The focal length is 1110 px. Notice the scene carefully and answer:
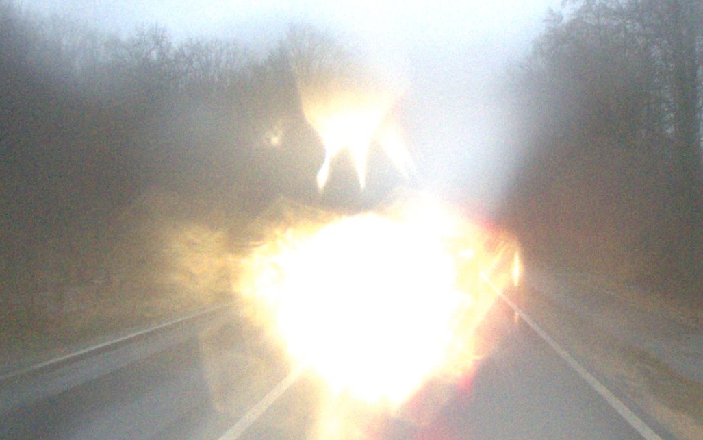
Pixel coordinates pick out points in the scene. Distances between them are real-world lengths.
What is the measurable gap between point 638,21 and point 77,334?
83.9 feet

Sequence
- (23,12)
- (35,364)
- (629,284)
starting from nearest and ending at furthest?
(35,364), (23,12), (629,284)

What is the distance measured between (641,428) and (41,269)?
2418 cm

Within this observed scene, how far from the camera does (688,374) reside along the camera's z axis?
510 inches

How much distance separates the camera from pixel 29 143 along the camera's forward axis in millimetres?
32290

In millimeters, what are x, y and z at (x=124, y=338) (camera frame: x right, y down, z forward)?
(-3476, 1747, 17464)

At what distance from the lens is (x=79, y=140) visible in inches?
1299

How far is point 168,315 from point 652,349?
37.6 ft

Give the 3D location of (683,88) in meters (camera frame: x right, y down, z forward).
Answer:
(11.27, -4.28, 36.75)

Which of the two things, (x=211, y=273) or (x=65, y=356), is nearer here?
(x=65, y=356)

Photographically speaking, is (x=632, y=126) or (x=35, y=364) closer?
(x=35, y=364)

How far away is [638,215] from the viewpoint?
5365 cm

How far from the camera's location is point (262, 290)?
3528 centimetres

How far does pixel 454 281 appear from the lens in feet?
81.5

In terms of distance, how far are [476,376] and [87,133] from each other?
1439 cm

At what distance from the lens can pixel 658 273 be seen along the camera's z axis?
4100 centimetres

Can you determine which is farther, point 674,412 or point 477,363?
point 477,363

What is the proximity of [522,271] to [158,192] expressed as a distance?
1539 centimetres

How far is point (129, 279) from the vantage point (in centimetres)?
4314

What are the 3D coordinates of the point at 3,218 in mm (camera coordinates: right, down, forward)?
(-8419, -22, 27937)

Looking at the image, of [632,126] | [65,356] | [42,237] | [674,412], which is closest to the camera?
[674,412]

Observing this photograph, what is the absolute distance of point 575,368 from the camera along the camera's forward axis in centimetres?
1358

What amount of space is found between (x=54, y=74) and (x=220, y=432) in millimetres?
26073
